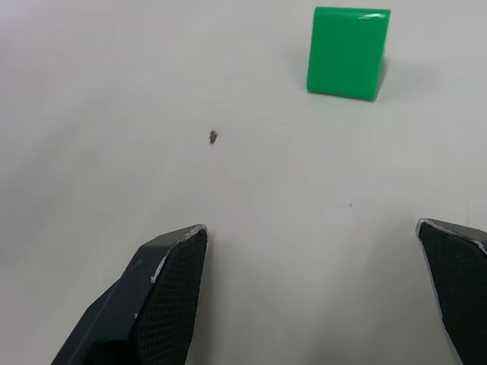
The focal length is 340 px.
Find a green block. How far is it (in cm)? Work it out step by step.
Location: (348, 38)
Edge pixels: (312, 45), (382, 55)
Span in pixels = √((382 - 312)² + (55 - 45)²) = 71 px
True span ≈ 2.7 cm
Distance = focal length · true span / span in pixels = 340 · 2.7 / 71 = 12.9 cm
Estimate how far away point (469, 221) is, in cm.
10.1
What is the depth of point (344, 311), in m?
0.092
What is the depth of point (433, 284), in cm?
9.3
